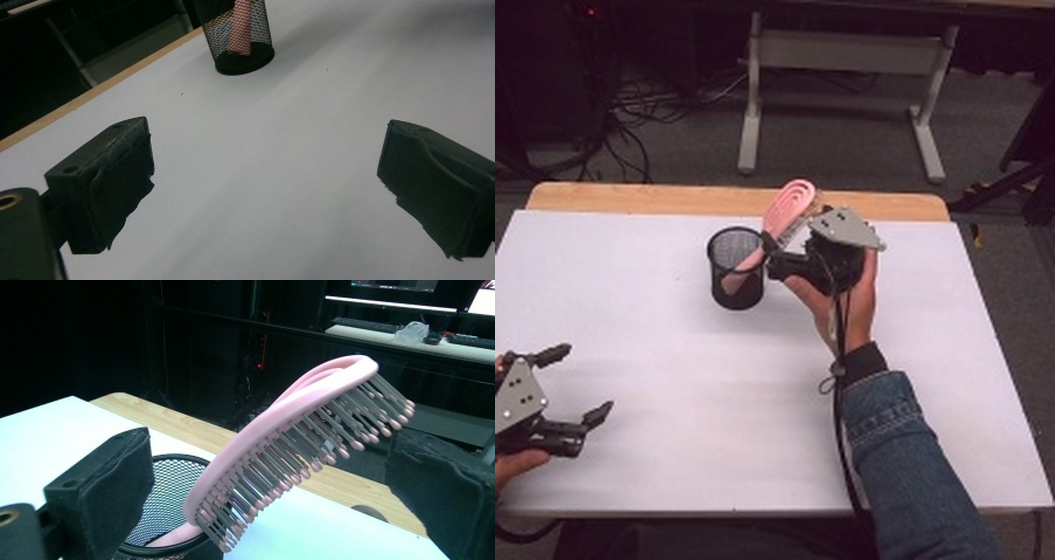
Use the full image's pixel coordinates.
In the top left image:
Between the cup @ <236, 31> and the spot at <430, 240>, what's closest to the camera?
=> The spot at <430, 240>.
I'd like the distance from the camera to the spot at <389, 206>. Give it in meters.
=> About 0.156 m from the camera.
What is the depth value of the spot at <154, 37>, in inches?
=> The depth is 68.4 in.
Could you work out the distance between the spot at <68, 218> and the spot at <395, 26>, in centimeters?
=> Around 38.5 cm, point to point.
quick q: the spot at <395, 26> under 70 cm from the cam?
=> yes
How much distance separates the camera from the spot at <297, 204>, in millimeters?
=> It's roughly 172 mm from the lens.
